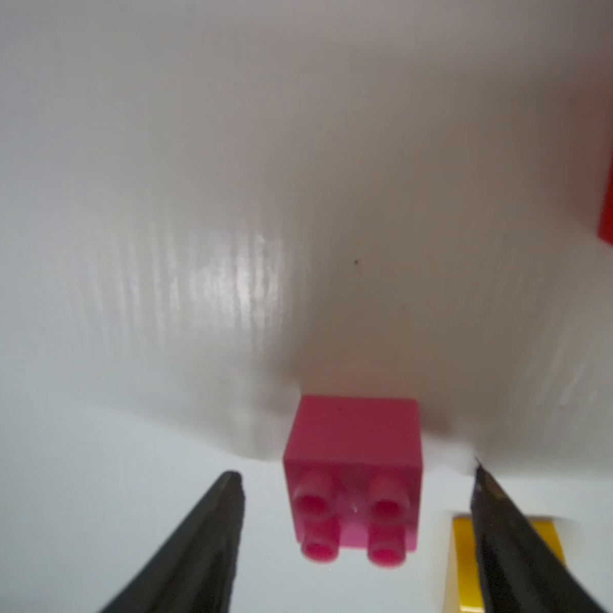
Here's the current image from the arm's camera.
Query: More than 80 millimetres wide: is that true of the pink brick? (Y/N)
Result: N.
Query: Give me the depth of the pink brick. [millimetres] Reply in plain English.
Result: The camera sees the pink brick at a depth of 84 millimetres.
